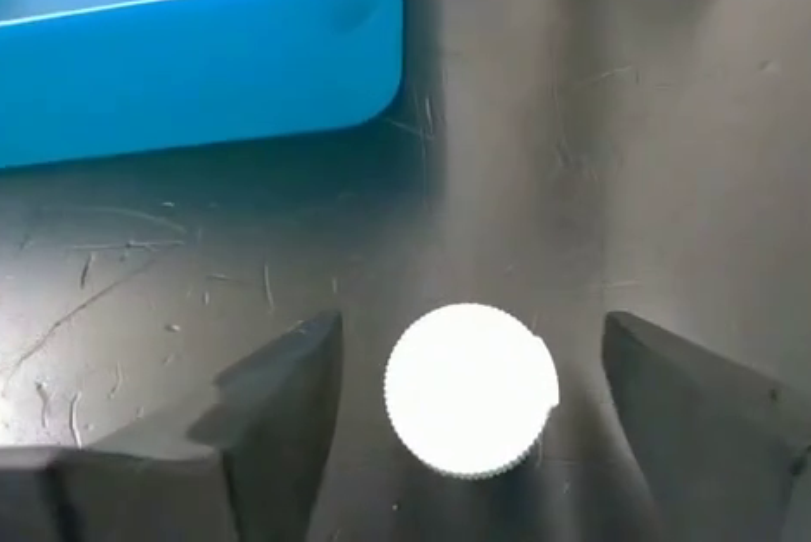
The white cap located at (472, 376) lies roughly 25mm from the fingertips.
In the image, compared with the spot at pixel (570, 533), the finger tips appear higher.
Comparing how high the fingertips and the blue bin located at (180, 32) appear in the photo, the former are lower.
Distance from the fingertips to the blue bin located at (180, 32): 104mm.
